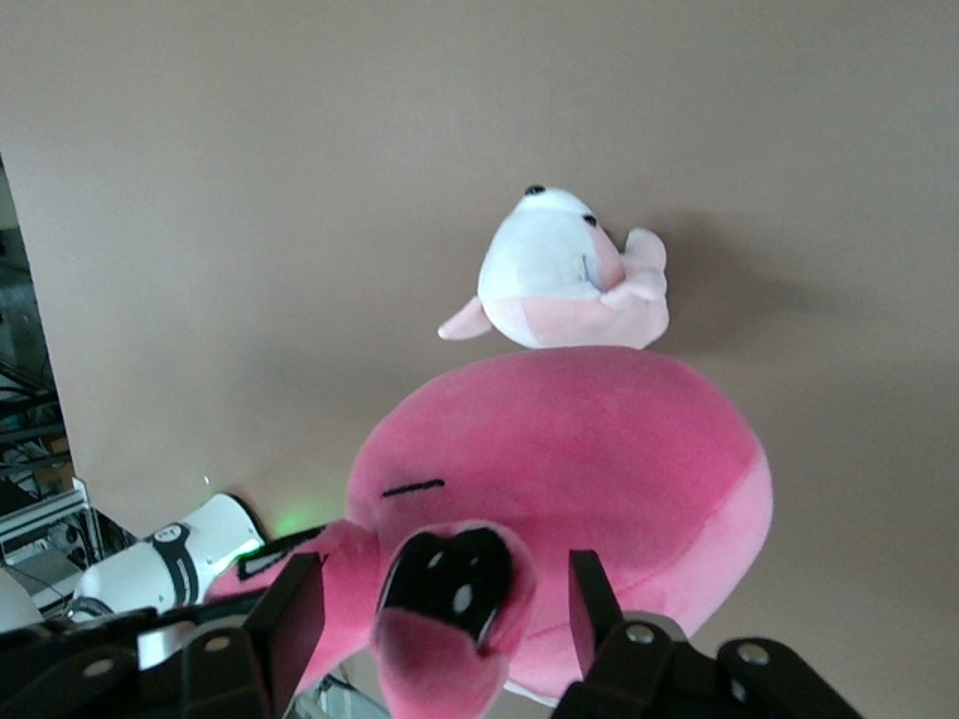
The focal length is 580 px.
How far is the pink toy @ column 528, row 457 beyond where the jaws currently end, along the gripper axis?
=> 65 millimeters.
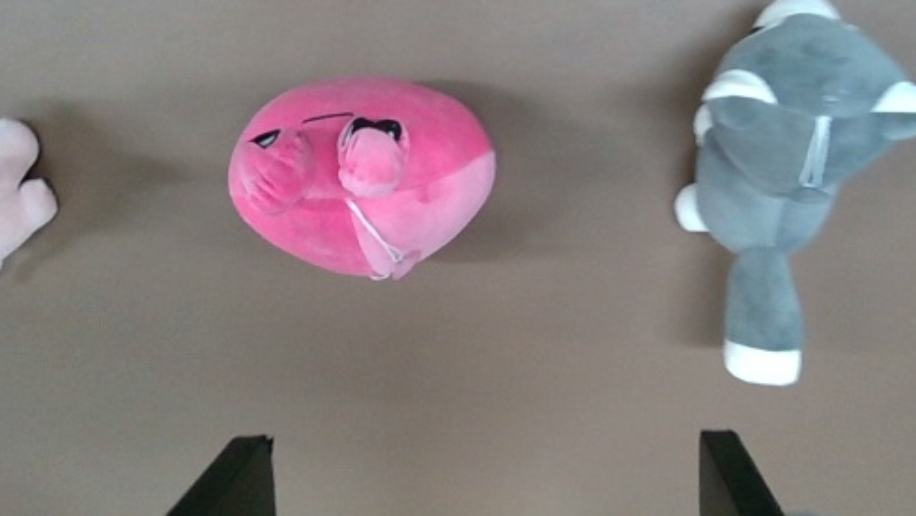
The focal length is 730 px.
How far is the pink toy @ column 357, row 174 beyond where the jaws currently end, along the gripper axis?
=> 256 millimeters.
